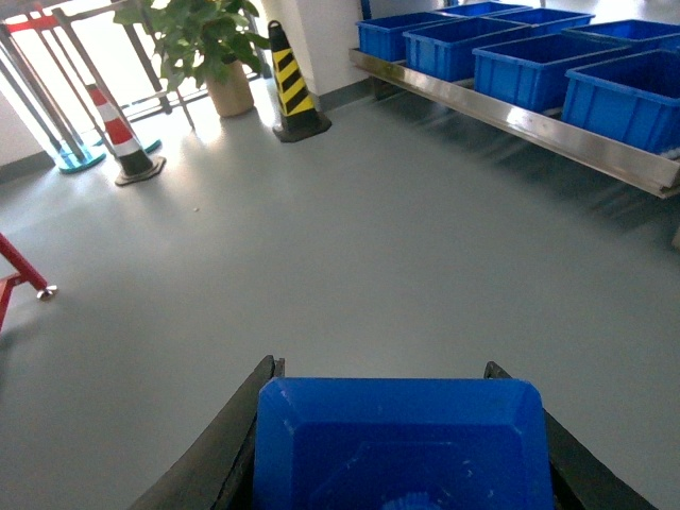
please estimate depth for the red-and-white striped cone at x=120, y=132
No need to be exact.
2.5 m
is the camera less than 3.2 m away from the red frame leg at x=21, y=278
yes
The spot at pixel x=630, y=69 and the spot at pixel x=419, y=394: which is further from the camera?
the spot at pixel x=630, y=69
